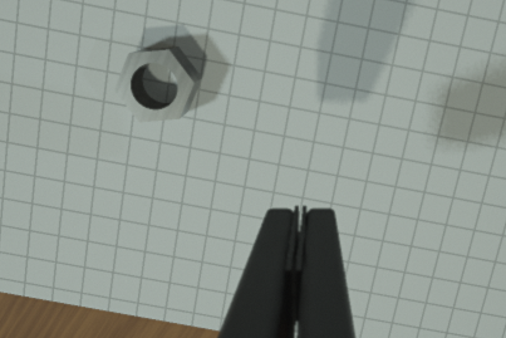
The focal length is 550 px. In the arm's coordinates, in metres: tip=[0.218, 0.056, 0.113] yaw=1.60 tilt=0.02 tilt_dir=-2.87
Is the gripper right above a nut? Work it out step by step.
Nut: at (138, 93)
Going straight down, the gripper lands at: (309, 171)
Offset right in the image ≈ -0.048 m
Offset up in the image ≈ 0.025 m
Image right, in the arm's axes = (cos(yaw), sin(yaw)) = (cos(1.60), sin(1.60)) = (-0.029, 1.000)
Image up, in the arm's axes = (-sin(yaw), cos(yaw)) = (-1.000, -0.029)
Move = offset right × image right + offset up × image up = -0.048 × (-0.029, 1.000) + 0.025 × (-1.000, -0.029) = (-0.024, -0.049) m
New position = tip + move = (0.218, 0.056) + (-0.024, -0.049) = (0.194, 0.007) m
Length of the move = √((-0.024)² + (-0.049)²) = 0.055 m
Lined up (within 0.02 m)? 0.055 ≥ 0.02, so no
